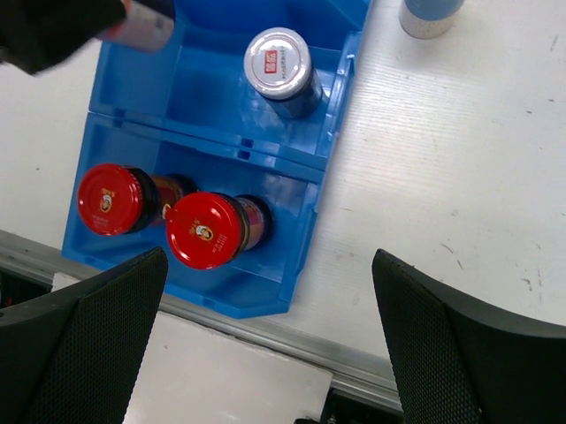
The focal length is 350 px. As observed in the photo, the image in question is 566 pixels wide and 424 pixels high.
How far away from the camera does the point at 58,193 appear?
48.9 centimetres

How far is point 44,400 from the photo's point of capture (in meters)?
0.076

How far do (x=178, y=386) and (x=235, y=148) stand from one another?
33.3cm

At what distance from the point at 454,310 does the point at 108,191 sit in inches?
11.97

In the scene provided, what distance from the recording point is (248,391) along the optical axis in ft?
1.412

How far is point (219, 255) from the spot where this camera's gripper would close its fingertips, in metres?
0.145

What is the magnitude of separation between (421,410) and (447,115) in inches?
13.67

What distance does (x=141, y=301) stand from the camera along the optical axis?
12.4 centimetres

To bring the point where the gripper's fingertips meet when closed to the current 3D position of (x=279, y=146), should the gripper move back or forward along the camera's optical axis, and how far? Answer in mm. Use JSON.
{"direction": "forward", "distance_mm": 150}

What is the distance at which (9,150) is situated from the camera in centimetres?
50.6

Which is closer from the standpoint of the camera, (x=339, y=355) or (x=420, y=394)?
(x=420, y=394)

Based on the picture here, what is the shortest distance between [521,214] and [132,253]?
0.423 meters

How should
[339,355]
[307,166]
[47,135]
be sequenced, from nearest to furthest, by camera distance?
1. [307,166]
2. [339,355]
3. [47,135]

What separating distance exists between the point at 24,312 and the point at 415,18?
386mm

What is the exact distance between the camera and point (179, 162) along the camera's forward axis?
440 mm

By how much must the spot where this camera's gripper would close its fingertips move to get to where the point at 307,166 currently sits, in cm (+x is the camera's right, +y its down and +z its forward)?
(2.9, -6.5, 17.8)

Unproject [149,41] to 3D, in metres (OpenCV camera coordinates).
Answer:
(-0.101, -0.133, 0.260)

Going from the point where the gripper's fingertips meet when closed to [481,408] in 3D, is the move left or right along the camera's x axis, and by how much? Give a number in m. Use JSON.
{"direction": "right", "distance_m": 0.047}

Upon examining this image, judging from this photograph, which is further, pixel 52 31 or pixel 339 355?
pixel 339 355

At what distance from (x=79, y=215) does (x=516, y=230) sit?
454 mm

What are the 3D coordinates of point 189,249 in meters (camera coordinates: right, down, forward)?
(-0.079, 0.027, 0.292)

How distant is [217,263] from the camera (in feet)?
0.943

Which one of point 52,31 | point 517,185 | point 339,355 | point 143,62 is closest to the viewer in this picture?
point 52,31

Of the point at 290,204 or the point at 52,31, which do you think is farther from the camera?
the point at 290,204

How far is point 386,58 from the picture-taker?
0.381 meters

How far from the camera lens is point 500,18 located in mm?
354

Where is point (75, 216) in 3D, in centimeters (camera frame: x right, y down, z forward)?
(-21.2, -0.1, 35.0)
